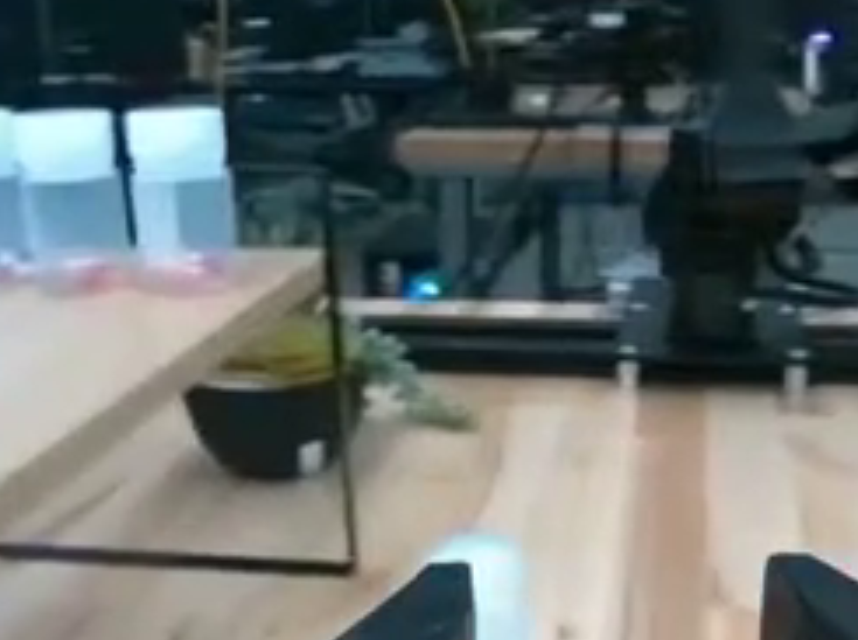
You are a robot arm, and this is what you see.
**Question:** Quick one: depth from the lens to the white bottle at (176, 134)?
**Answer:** 39.5 cm

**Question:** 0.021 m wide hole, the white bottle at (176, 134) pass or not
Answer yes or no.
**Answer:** no

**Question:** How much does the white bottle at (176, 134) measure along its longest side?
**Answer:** 5.1 cm

